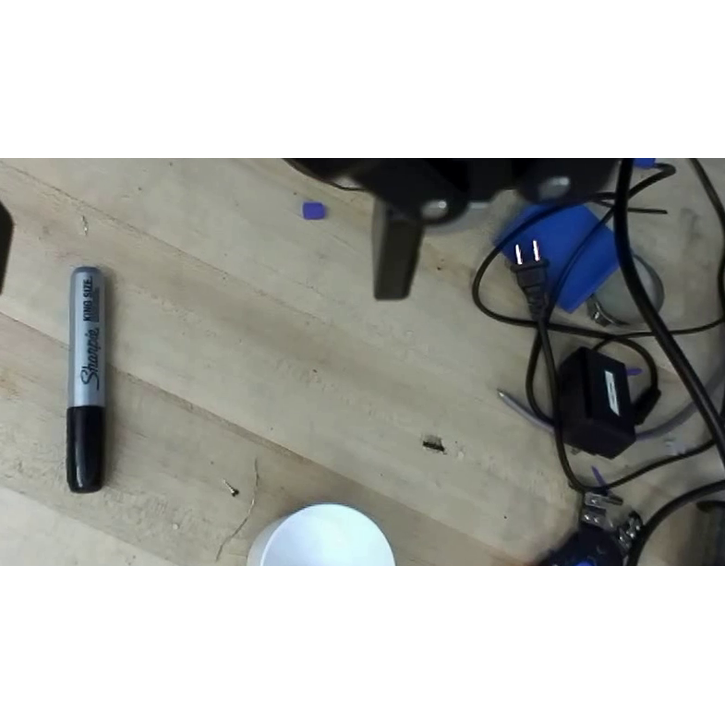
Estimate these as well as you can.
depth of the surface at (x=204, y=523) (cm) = 41.6
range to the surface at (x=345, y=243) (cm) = 48.6
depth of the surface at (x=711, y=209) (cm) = 59.4
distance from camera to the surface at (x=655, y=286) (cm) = 54.8
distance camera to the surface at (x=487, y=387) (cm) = 49.3
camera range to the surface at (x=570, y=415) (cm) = 47.4
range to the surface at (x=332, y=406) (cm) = 45.5
